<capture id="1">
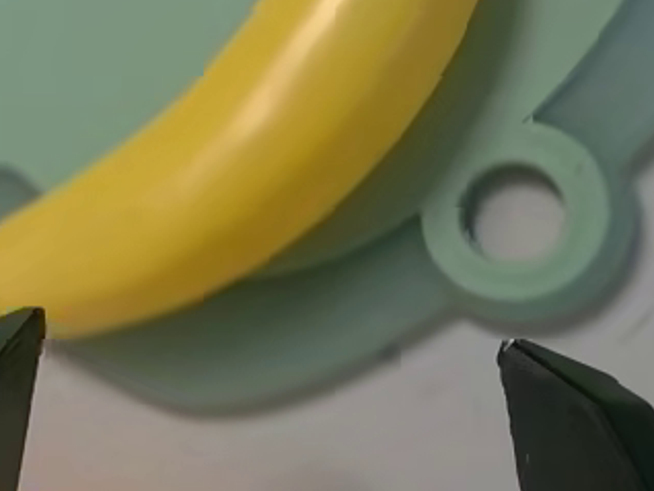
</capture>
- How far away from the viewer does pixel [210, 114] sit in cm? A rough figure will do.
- 15 centimeters.
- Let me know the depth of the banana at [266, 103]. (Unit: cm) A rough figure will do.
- 15 centimeters.
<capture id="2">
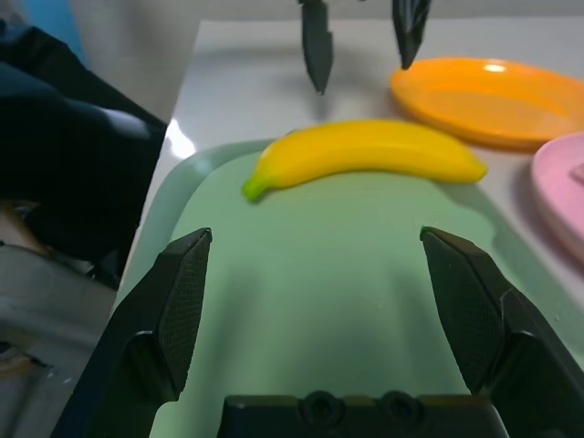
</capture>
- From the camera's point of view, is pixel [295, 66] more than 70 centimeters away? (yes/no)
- No.
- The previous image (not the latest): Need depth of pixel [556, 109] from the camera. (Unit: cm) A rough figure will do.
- 17 centimeters.
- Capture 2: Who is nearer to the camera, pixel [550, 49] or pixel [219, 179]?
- Pixel [219, 179].
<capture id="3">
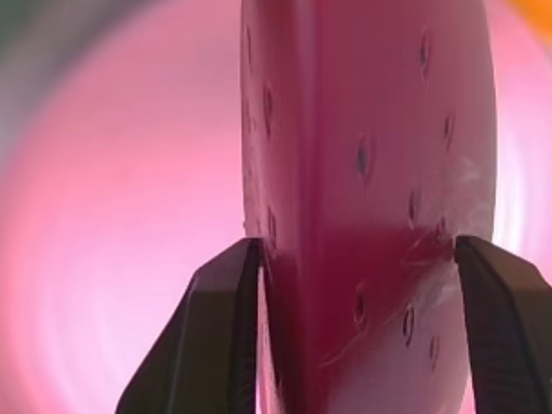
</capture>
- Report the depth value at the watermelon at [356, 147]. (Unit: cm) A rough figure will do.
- 9 centimeters.
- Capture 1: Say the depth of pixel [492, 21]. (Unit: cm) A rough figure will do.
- 17 centimeters.
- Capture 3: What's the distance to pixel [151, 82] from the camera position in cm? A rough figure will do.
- 17 centimeters.
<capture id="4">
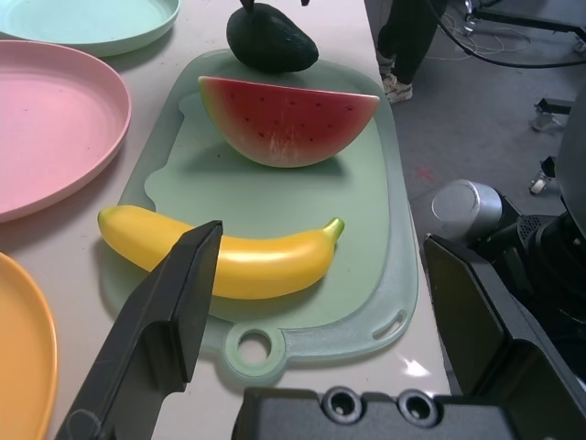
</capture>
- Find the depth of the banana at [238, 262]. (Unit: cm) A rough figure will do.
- 20 centimeters.
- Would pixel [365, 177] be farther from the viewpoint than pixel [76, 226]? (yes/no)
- Yes.
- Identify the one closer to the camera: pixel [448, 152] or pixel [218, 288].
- Pixel [218, 288].
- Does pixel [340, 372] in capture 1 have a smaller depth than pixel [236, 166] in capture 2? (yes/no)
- Yes.
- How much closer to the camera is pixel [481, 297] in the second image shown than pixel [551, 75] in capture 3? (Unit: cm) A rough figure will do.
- 13 centimeters.
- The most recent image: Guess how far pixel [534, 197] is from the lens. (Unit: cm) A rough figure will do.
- 153 centimeters.
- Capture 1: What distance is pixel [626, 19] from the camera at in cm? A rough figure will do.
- 16 centimeters.
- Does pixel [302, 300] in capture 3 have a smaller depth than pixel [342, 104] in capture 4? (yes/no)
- Yes.
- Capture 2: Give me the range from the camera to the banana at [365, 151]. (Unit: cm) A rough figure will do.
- 24 centimeters.
